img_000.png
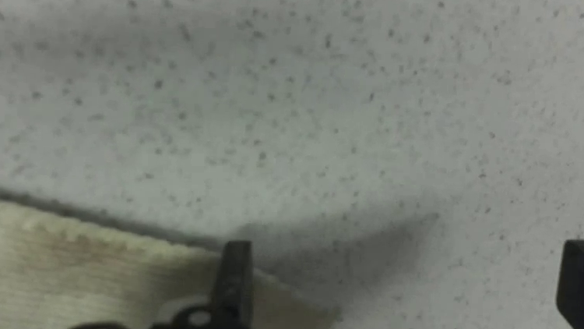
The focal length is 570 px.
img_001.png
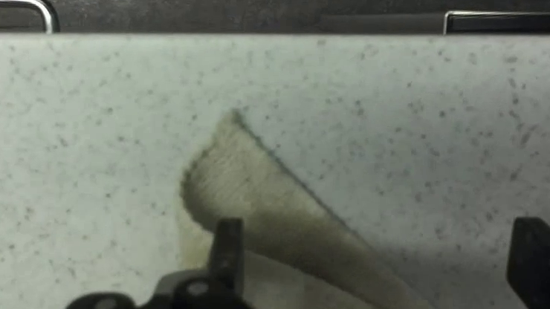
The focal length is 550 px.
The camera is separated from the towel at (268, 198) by 7.2in.
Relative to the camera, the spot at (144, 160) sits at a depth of 7.1in.
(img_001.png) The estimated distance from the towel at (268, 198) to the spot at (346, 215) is 1.1in.
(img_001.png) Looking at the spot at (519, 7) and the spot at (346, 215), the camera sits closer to the spot at (346, 215).
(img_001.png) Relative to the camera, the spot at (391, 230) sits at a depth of 7.3in.
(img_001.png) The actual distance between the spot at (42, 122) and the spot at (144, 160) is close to 1.4in.
